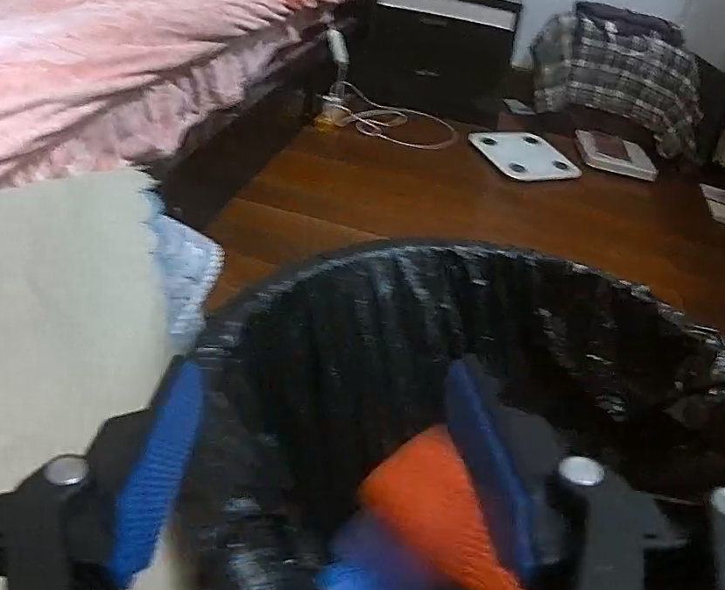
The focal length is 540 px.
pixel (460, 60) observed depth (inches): 66
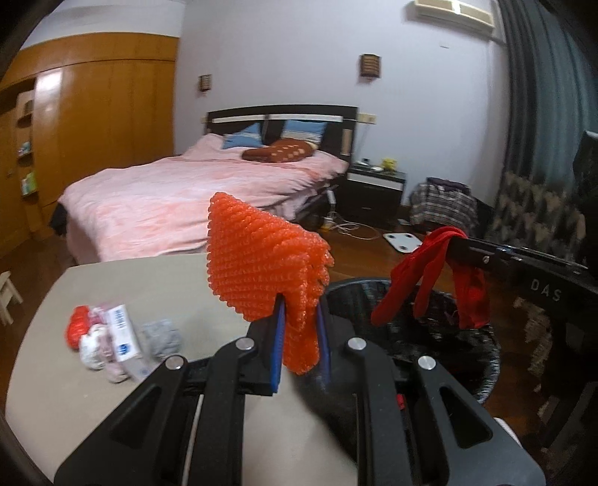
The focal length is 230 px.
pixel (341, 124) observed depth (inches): 78
